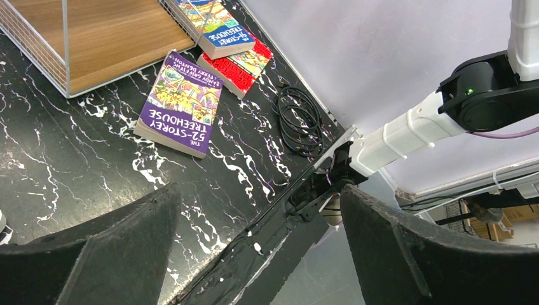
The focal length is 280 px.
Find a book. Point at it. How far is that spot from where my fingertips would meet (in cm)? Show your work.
Where the fingertips would meet: at (260, 187), depth: about 14.9 cm
Book: at (175, 122), depth: about 50.4 cm
Forward = object depth - fingertip depth = 50.4 - 14.9 = 35.5 cm
Right of the fingertips: about -16.2 cm
Down from the fingertips: about -7.8 cm
Total distance = sqrt(forward^2 + right^2 + down^2) = sqrt(35.5^2 + (-16.2)^2 + (-7.8)^2) = 39.8 cm
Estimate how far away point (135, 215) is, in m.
0.097
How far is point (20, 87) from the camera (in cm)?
41.4
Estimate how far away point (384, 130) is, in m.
0.486
